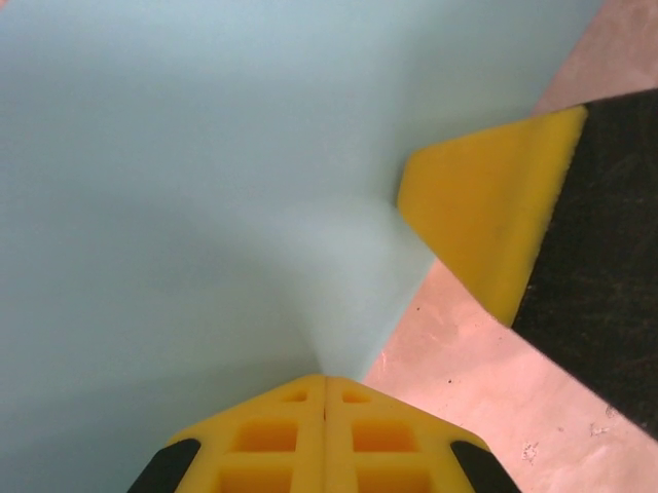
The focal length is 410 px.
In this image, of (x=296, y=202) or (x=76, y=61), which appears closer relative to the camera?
(x=76, y=61)

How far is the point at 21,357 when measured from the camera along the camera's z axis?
6.8cm

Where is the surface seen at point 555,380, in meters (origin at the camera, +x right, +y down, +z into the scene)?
(0.079, 0.044, 0.135)

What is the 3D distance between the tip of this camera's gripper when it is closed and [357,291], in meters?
0.026

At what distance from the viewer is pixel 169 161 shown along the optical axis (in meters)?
0.073

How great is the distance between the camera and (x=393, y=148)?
9.3 cm

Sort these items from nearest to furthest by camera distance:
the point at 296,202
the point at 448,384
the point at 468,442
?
the point at 468,442 < the point at 296,202 < the point at 448,384

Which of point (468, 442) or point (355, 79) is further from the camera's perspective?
point (355, 79)

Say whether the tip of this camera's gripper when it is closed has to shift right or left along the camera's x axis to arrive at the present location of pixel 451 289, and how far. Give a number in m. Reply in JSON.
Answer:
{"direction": "right", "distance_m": 0.034}

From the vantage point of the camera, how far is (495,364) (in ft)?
0.395

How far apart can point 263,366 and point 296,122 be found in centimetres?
5.2

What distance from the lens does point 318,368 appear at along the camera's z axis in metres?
0.094

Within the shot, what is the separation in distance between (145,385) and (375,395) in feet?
0.148

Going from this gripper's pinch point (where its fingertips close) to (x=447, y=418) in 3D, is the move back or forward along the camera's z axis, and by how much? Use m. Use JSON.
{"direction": "forward", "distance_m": 0.022}

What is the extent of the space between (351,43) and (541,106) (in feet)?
0.203

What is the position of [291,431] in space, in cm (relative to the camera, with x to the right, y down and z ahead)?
(-0.5, 3.2, 7.2)

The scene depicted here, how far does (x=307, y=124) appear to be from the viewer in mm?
83

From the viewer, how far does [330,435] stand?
0.065 meters

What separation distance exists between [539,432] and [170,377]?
0.405 feet

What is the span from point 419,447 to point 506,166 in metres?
0.046

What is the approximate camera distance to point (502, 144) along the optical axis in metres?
0.064

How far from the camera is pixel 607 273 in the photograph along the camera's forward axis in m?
0.053

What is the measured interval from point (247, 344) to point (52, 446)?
1.53 inches

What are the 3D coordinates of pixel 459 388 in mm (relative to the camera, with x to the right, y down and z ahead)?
(39, 40, 115)

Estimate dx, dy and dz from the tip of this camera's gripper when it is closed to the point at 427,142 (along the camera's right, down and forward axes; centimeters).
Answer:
(2.4, -6.0, 0.3)

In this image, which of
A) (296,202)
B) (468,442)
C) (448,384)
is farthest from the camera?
(448,384)

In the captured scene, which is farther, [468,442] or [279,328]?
[279,328]
